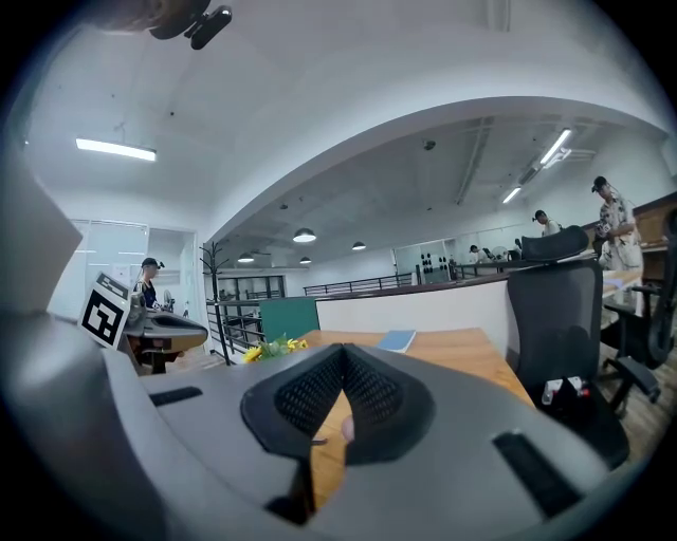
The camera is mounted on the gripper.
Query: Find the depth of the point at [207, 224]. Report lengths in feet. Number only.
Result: 8.2
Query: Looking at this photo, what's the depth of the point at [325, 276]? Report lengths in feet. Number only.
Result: 18.2
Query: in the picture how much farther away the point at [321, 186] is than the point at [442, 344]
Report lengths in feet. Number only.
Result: 9.7
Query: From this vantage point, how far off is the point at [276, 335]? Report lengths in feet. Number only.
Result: 4.2
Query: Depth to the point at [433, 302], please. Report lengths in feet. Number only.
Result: 2.4
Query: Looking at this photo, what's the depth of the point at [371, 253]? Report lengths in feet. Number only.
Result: 17.4
